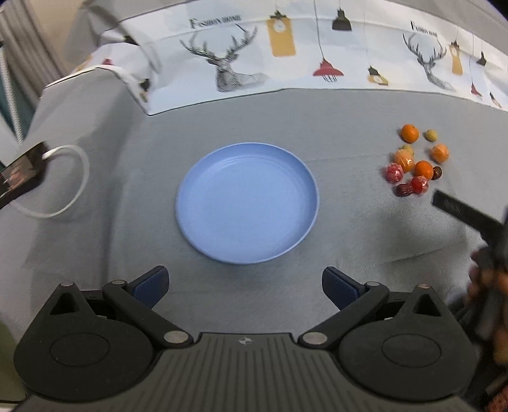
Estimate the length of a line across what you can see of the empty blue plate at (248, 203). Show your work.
Actual span ≈ 19.6 cm
Opposite edges: (175, 203), (318, 203)
Apparent span = 318 - 175 = 143 px
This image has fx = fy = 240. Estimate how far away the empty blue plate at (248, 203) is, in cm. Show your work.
Distance from the camera = focal length * actual span / apparent span = 240 * 19.6 / 143 = 32.9 cm
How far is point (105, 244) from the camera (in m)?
0.306
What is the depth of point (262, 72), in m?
0.492
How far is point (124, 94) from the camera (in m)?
0.387
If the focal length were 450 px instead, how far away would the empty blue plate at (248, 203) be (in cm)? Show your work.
Distance from the camera = focal length * actual span / apparent span = 450 * 19.6 / 143 = 61.7 cm
